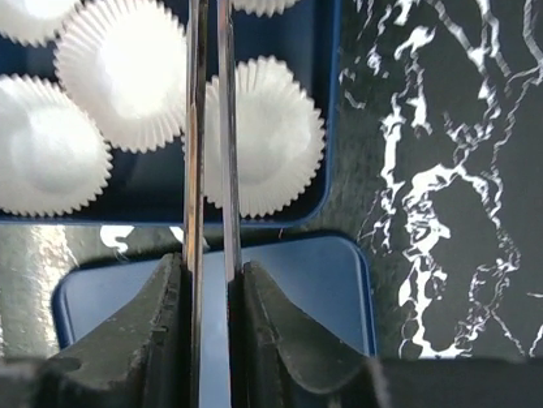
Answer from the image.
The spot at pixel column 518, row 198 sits 30.6 centimeters from the camera.
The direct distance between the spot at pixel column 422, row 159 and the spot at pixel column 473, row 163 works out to 2.9 centimeters.
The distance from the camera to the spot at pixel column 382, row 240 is 30.4 centimeters.
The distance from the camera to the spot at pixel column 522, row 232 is 31.0 centimeters.
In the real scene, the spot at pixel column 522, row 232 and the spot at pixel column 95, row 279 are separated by 25.1 centimeters, point to point.
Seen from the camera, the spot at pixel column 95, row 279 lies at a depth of 29.4 centimeters.
